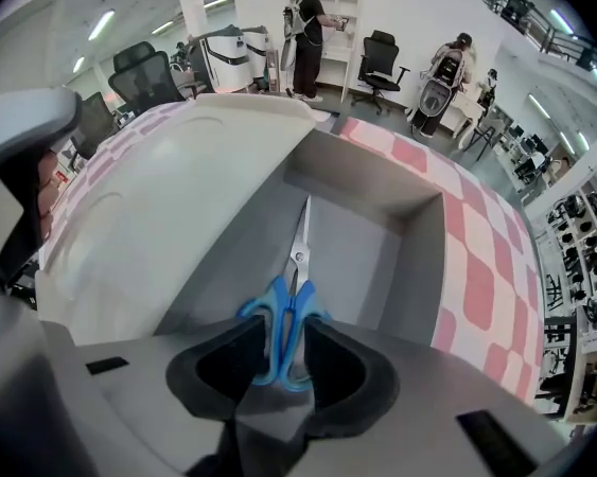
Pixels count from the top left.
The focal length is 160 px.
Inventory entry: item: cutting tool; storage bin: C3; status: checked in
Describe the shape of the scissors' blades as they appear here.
The closed blades form a long, narrow shape that tapers to a point.
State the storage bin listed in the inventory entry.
The storage bin listed is C3.
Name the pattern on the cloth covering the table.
Pink and white wavy checks
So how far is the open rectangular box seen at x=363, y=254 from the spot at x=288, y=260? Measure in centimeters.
6.5 centimetres.
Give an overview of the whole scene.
A dark gripper is positioned over a pair of scissors lying in an open gray container on a cloth-covered table. The surroundings look like a bright indoor workspace with office chairs, shelves and ceiling lights. Two people are standing in the background.
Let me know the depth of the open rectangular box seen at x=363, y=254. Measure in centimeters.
13.6 centimetres.
